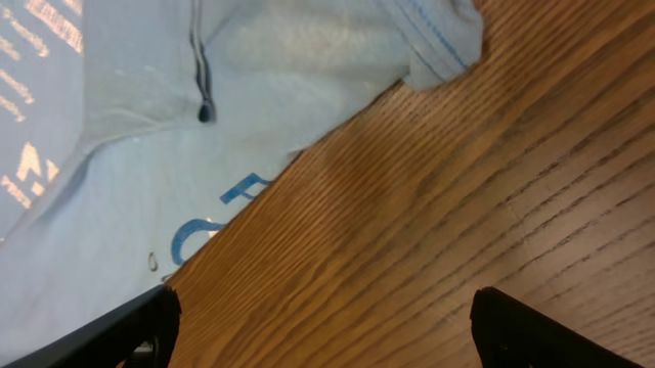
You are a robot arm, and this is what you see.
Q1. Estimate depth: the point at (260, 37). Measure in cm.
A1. 16.0 centimetres

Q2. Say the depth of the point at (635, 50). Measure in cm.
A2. 12.0 centimetres

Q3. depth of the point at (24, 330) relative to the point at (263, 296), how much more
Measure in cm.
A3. 11.8 centimetres

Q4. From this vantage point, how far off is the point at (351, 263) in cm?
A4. 18.8 centimetres

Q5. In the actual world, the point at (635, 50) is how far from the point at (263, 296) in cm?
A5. 21.9 centimetres

